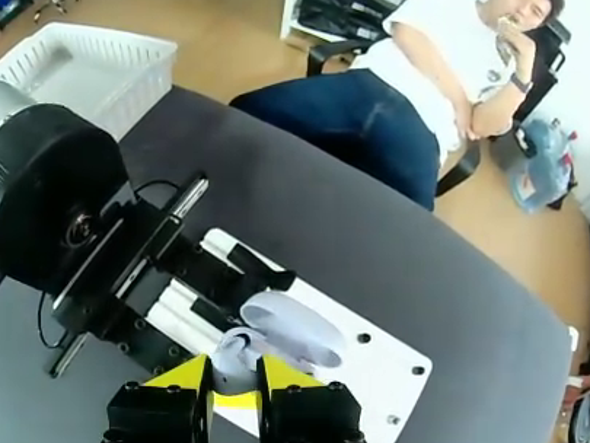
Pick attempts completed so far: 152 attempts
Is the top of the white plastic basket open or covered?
The top of the white basket is open.
Looking at this photo, what's the depth of the spot seen at <235, 343>?
4.4 in
Okay, the spot at pixel <414, 299> versus the open case seen at <290, 325>: which one's closer to the camera?
The open case seen at <290, 325>
I need the depth offset of the spot at pixel <312, 5> relative to the spot at pixel <85, 105>, please.
45.5 in
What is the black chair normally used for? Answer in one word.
Sitting
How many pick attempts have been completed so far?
152 attempts
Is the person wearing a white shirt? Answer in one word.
Yes
